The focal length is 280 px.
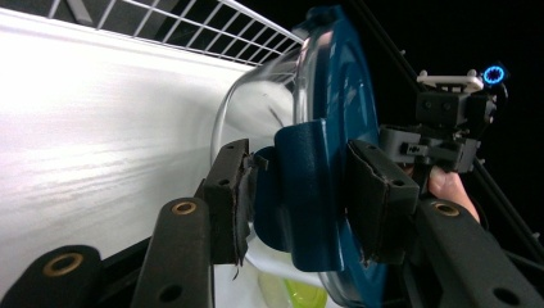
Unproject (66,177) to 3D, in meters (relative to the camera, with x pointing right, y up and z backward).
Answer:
(-0.211, -0.025, -0.285)

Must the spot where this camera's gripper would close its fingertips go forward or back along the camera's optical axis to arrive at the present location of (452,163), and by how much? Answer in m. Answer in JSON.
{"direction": "forward", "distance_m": 0.108}

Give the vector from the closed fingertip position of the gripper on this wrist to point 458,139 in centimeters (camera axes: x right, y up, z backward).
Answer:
(14.8, 1.9, -12.0)

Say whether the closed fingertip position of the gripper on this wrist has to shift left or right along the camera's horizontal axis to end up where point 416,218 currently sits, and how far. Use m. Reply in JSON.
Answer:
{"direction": "right", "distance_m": 0.026}

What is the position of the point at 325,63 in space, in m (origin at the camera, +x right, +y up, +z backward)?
(0.021, 0.034, -0.106)

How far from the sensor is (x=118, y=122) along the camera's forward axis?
1.236ft

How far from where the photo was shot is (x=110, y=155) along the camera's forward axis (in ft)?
1.107

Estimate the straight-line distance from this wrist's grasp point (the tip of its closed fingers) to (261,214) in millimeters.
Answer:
24

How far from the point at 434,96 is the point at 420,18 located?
959 millimetres

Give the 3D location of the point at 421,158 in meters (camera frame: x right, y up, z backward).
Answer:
(0.120, -0.004, -0.220)

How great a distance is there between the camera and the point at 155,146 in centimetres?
39.6

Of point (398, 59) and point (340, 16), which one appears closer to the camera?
point (340, 16)

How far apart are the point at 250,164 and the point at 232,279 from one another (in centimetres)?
33.0

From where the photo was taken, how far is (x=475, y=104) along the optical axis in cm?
24.4

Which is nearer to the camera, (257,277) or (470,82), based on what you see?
(470,82)

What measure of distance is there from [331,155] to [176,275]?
0.207 ft

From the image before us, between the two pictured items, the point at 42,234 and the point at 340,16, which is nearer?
the point at 340,16

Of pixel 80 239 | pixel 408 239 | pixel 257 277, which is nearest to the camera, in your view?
pixel 408 239

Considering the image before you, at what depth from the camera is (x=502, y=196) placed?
99.6 centimetres

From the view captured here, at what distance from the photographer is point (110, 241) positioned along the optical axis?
283 millimetres

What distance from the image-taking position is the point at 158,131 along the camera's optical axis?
41.8cm

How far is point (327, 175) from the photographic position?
0.094 metres

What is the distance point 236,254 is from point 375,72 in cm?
116.2

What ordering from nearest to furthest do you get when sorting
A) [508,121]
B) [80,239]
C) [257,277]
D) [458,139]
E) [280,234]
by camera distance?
[280,234] < [458,139] < [80,239] < [257,277] < [508,121]

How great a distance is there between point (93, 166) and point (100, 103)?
105 millimetres

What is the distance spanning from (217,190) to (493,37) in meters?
1.213

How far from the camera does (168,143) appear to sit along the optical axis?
41.8 cm
